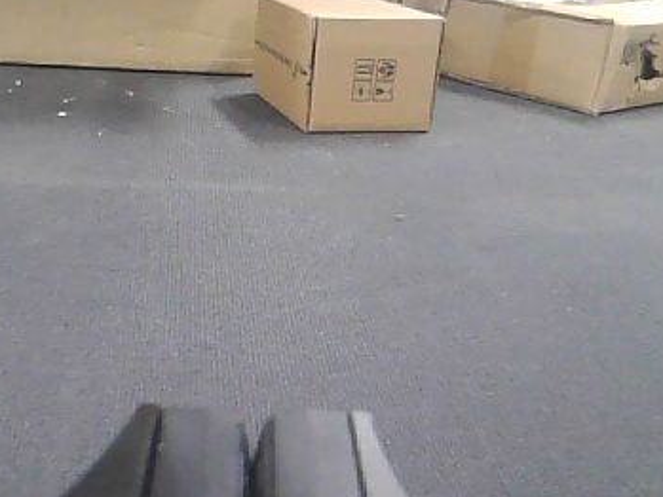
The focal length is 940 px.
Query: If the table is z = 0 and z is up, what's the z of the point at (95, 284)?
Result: 0.0 inches
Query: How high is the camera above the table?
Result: 8.1 inches
